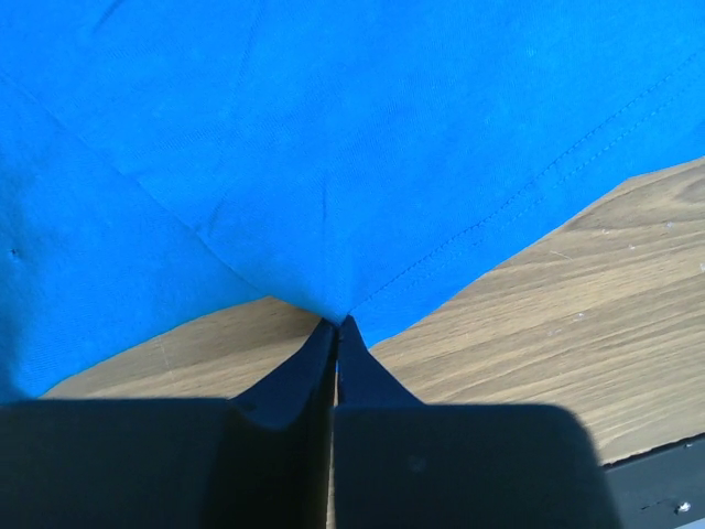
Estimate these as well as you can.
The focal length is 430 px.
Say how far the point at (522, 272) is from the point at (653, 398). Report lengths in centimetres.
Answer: 14.4 centimetres.
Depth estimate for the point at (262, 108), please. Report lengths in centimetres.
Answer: 10.4 centimetres.
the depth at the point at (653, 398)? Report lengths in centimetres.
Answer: 23.4 centimetres.
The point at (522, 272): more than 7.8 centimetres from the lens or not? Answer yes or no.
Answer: Yes.
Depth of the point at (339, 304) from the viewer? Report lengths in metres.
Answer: 0.139 metres.
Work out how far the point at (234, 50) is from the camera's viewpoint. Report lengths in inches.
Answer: 3.8 inches.
